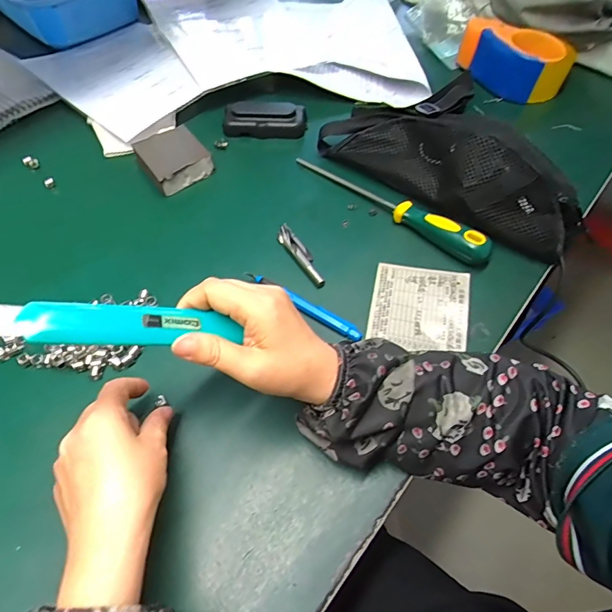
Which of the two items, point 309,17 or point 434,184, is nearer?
point 434,184

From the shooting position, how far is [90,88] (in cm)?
60.9

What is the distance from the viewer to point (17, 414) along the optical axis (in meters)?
0.348

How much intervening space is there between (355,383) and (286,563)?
13.4cm

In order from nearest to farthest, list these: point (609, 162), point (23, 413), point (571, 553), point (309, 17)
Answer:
point (571, 553)
point (23, 413)
point (609, 162)
point (309, 17)

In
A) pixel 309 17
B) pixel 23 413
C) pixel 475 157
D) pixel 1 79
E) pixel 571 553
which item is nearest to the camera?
pixel 571 553

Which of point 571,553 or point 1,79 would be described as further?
point 1,79

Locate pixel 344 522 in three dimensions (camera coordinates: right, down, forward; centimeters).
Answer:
(2.8, 15.6, 30.0)

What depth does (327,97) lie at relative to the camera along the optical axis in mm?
619

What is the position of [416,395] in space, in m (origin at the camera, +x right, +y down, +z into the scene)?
(0.076, 0.062, 0.290)

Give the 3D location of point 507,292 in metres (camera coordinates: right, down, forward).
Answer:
(0.218, -0.015, 0.451)

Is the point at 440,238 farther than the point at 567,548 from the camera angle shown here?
Yes

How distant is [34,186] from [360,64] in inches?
19.64

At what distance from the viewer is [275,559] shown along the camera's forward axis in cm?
28.8

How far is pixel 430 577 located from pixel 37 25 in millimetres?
924

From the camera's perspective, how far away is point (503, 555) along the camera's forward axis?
470mm

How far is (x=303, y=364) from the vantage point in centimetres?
27.0

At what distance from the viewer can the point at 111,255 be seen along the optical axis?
46.0 cm

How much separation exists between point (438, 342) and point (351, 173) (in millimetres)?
232

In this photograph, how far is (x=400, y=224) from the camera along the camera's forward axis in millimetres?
453

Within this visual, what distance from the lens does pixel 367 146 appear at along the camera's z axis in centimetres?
49.0

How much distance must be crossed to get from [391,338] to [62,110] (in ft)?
1.814

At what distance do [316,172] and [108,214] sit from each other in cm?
25.0
